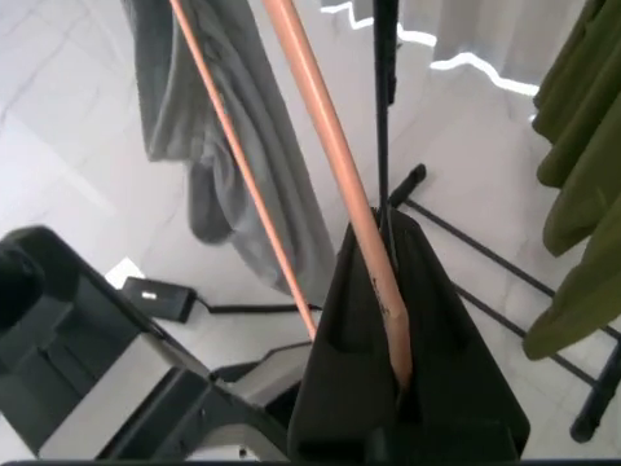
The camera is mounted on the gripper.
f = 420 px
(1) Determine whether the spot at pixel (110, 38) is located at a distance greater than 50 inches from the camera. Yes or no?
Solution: yes
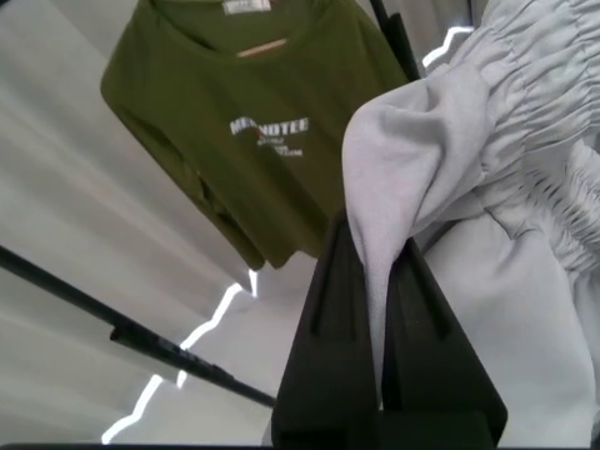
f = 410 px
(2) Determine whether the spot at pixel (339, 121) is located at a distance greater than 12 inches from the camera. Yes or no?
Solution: yes
